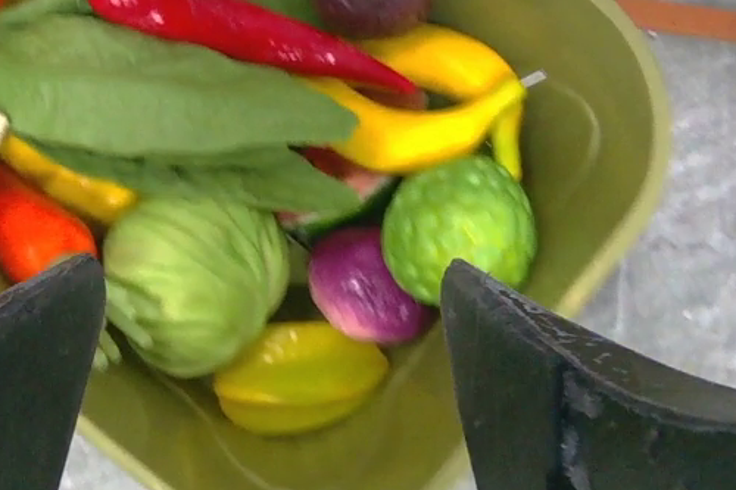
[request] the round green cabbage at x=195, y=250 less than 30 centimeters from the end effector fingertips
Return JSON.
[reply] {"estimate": true}
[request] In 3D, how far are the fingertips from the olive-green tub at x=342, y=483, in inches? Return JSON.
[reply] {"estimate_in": 7.1}
